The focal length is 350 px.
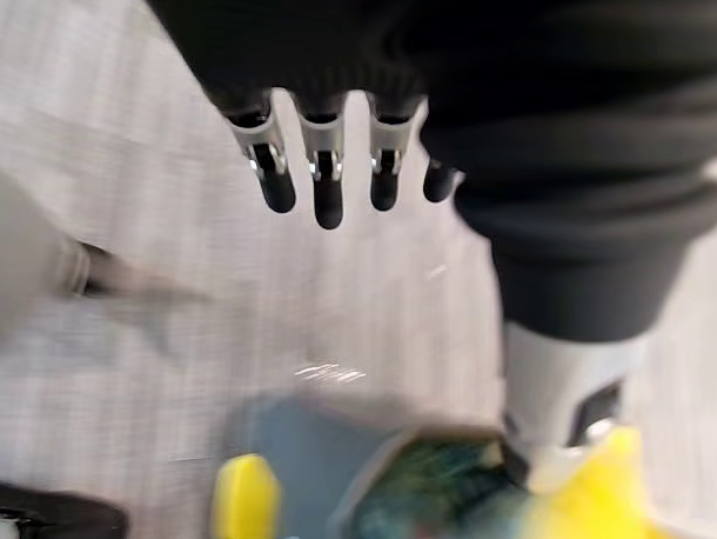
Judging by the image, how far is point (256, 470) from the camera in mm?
492

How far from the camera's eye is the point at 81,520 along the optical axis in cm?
42.5

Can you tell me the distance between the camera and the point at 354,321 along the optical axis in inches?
25.94

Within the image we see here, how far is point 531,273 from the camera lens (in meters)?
0.10

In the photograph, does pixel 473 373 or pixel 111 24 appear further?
pixel 473 373

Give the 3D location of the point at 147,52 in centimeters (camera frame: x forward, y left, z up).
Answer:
(57.3, 32.9, 33.8)

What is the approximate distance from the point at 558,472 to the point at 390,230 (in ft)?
1.93

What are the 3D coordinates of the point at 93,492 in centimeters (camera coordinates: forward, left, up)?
(44.1, 33.4, -28.1)

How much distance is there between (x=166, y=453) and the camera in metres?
0.48

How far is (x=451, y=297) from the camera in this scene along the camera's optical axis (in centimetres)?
78.7

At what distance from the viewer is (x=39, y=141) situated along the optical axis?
0.49 metres

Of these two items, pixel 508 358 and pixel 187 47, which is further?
pixel 508 358

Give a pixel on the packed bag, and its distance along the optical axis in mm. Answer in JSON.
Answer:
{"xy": [433, 510], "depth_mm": 201}

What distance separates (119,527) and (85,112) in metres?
0.56

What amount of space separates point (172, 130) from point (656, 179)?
25.51 inches

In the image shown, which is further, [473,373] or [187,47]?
[473,373]

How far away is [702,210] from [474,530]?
0.21m

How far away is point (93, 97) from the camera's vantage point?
1.728ft
